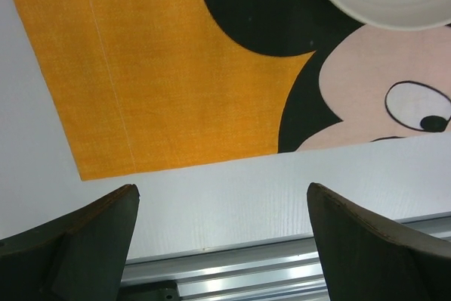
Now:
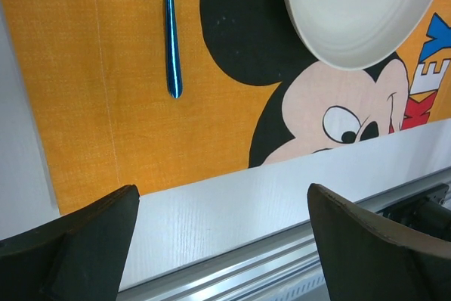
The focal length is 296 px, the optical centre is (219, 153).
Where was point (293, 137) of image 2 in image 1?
[339, 120]
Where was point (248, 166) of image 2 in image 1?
[278, 150]
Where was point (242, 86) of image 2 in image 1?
[261, 58]
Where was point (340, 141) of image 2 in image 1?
[418, 128]
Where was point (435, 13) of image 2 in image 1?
out of view
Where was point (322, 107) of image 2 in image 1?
[383, 83]
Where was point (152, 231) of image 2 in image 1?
[173, 208]
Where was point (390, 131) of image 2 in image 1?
out of view
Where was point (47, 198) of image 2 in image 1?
[70, 165]
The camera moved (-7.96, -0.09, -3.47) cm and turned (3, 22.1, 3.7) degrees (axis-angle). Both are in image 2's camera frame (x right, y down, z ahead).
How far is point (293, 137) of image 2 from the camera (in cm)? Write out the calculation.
Same point in image 1: (339, 120)
Lens distortion: small
Corrected for the turn = (339, 120) rotated by (-3, -22.1, -3.7) degrees = (217, 134)
Shift in x = 217 - 293 = -76 px
Pixels from centre = 217 - 219 = -2 px
Depth = (focal length × move right - pixels from centre × move ahead) / shift = (296 × (-7.96) - (-2) × (-3.47)) / (-76) = (-2356.16 - 6.94) / (-76) = -2363.1 / (-76) = 31.1 cm
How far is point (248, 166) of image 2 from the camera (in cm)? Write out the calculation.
Same point in image 1: (278, 150)
Lens distortion: small
Corrected for the turn = (278, 150) rotated by (-3, -22.1, -3.7) degrees = (163, 166)
Shift in x = 163 - 248 = -85 px
Pixels from centre = 163 - 219 = -56 px
Depth = (focal length × move right - pixels from centre × move ahead) / shift = (296 × (-7.96) - (-56) × (-3.47)) / (-85) = (-2356.16 - 194.32) / (-85) = -2550.48 / (-85) = 30.0 cm
